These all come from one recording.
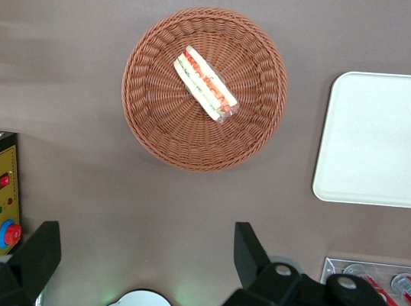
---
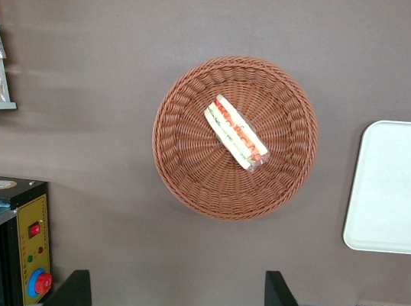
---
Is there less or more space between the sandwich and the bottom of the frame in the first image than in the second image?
more

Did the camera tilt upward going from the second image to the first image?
no

